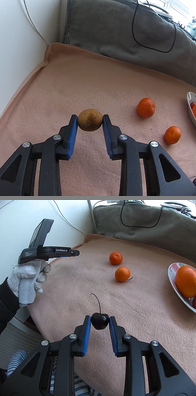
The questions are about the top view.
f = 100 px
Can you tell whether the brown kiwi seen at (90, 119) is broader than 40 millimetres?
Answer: No
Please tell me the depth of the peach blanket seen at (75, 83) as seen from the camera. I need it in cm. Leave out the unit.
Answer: 22.8
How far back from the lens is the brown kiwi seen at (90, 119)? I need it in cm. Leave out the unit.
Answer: 10.6
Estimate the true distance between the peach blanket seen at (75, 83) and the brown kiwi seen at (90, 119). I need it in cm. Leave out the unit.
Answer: 13.5
